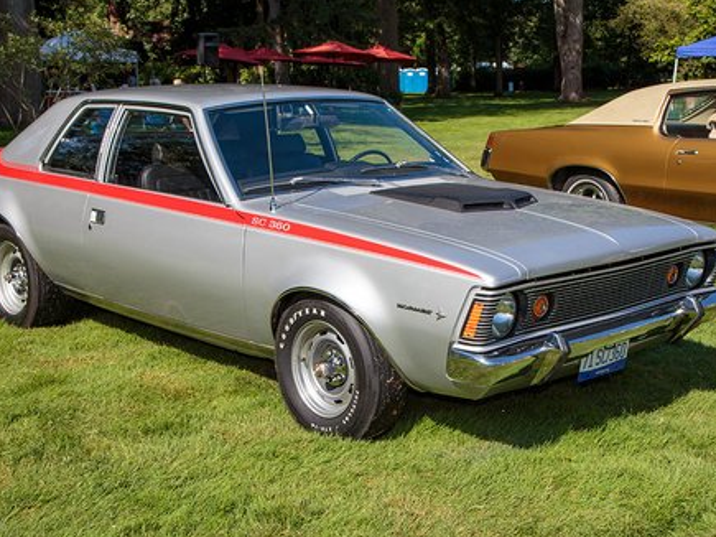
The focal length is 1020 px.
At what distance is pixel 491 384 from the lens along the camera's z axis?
4.12 metres

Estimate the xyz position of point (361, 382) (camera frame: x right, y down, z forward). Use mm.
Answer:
(15, 495, 4402)

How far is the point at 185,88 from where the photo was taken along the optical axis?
6.09 m

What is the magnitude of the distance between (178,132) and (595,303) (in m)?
2.38

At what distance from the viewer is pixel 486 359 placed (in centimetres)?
405

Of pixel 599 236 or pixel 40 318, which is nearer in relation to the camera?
pixel 599 236

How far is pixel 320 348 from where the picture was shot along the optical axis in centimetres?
469

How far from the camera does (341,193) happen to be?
5.09m

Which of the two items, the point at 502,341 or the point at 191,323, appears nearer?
the point at 502,341

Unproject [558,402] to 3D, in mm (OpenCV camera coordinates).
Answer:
(1030, 688, 5172)

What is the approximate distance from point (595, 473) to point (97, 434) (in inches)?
90.2

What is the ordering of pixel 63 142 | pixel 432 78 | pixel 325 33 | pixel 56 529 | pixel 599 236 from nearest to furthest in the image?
pixel 56 529 < pixel 599 236 < pixel 63 142 < pixel 325 33 < pixel 432 78

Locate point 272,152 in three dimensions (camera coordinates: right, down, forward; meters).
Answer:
(-0.45, -0.61, 5.37)

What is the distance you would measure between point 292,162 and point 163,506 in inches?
81.4

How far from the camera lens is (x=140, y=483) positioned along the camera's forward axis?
167 inches

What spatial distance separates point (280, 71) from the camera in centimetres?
3168

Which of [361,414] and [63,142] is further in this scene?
[63,142]

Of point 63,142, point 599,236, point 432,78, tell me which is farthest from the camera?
point 432,78

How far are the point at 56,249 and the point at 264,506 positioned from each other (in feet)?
8.97

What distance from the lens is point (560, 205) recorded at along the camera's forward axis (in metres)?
5.15

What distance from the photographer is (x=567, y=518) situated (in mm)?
3859

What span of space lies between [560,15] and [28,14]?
78.3ft

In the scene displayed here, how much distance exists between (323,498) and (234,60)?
28087mm
